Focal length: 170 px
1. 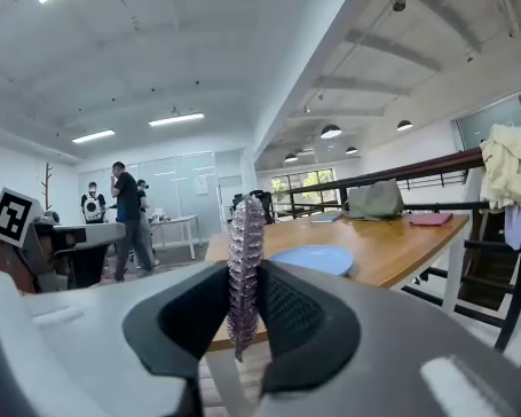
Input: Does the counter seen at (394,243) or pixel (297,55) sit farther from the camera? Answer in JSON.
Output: {"estimate": "pixel (297,55)"}
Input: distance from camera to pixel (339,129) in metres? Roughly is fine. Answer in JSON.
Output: {"estimate_m": 3.6}
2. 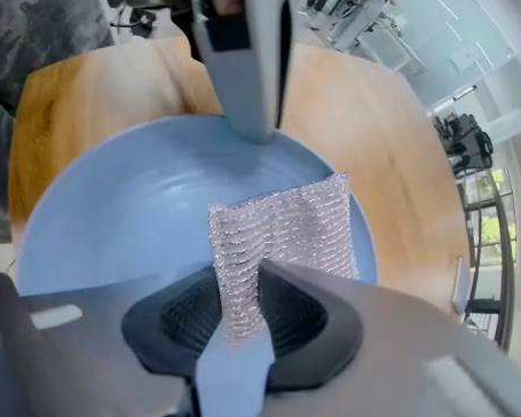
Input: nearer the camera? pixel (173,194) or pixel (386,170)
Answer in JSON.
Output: {"estimate": "pixel (173,194)"}
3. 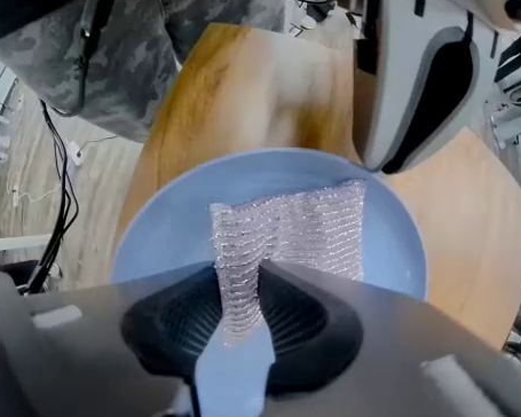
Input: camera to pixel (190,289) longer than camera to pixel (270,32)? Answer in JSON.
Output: {"estimate": false}
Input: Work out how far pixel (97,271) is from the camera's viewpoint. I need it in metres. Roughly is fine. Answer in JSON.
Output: {"estimate_m": 0.9}
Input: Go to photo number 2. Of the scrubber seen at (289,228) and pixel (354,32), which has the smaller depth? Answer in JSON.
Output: {"estimate": "scrubber seen at (289,228)"}
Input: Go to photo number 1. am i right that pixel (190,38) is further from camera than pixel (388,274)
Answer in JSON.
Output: {"estimate": true}
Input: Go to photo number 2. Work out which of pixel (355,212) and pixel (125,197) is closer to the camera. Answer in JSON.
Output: {"estimate": "pixel (125,197)"}
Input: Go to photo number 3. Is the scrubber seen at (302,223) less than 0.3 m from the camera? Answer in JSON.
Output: {"estimate": true}
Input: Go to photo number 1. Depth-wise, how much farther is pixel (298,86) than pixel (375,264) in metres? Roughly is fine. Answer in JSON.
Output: {"estimate_m": 1.2}
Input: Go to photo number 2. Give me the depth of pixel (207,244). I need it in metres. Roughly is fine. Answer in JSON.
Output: {"estimate_m": 0.1}
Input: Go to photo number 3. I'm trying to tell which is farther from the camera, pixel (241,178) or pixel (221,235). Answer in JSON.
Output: {"estimate": "pixel (241,178)"}
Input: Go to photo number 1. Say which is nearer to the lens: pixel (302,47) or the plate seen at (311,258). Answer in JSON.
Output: {"estimate": "plate seen at (311,258)"}
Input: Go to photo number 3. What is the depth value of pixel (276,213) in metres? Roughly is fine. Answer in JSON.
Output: {"estimate_m": 0.1}
